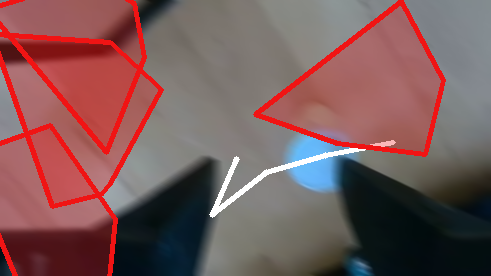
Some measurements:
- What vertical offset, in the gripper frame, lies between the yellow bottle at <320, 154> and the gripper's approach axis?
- up by 0.5cm
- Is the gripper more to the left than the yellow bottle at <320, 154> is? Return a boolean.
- true
